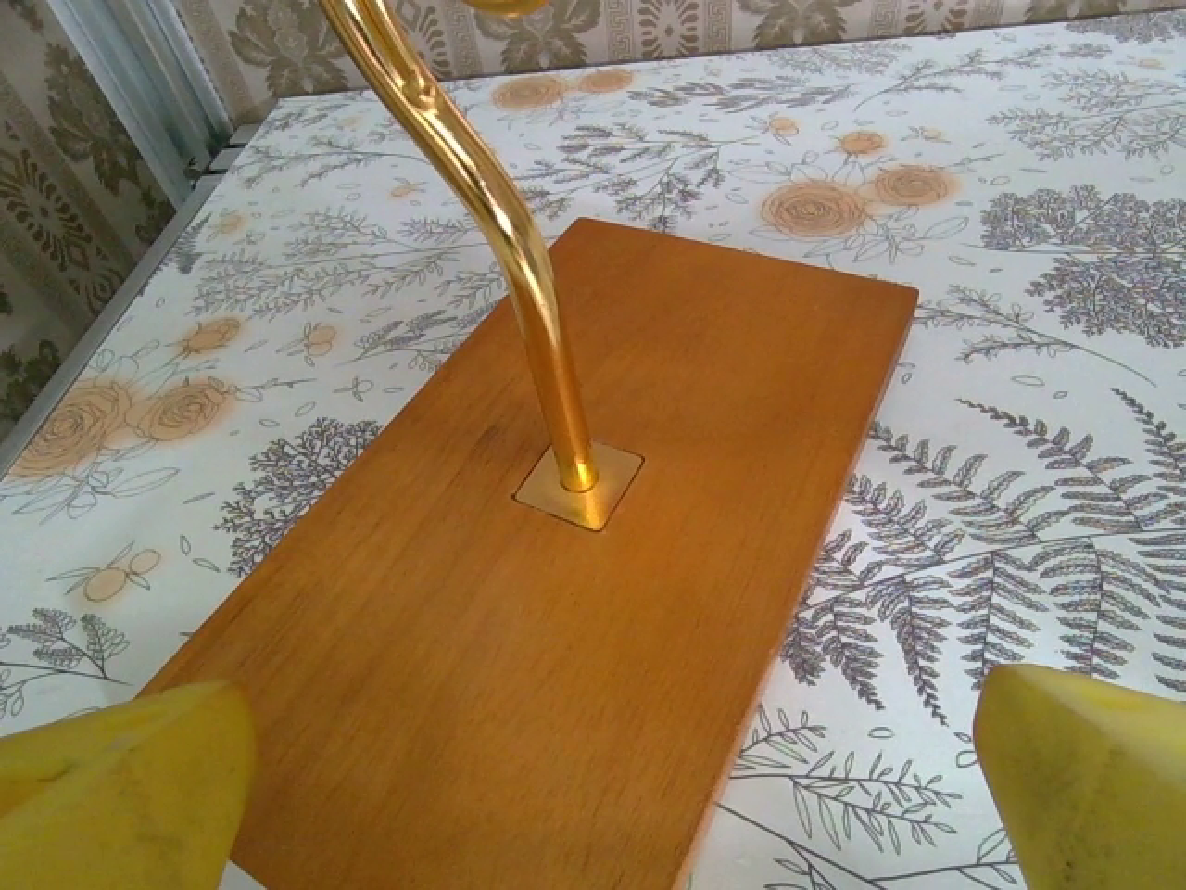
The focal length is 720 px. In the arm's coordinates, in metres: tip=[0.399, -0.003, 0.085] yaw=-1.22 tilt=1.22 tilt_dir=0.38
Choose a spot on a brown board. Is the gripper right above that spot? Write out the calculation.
Brown board: at (556, 596)
Going straight down, the gripper lands at: (640, 828)
Offset right in the image: about -0.017 m
Offset up in the image: about 0.049 m
Image right, in the arm's axes = (cos(yaw), sin(yaw)) = (cos(-1.22), sin(-1.22)) = (0.344, -0.939)
Image up, in the arm's axes = (-sin(yaw), cos(yaw)) = (0.939, 0.344)
Move = offset right * image right + offset up * image up = -0.017 * (0.344, -0.939) + 0.049 * (0.939, 0.344) = (0.040, 0.033) m
Goal = tip + move = (0.399, -0.003) + (0.040, 0.033) = (0.439, 0.030) m
Length of the move = sqrt(0.040^2 + 0.033^2) = 0.052 m
Lined up (within 0.02 m)? 0.052 >= 0.02, so no
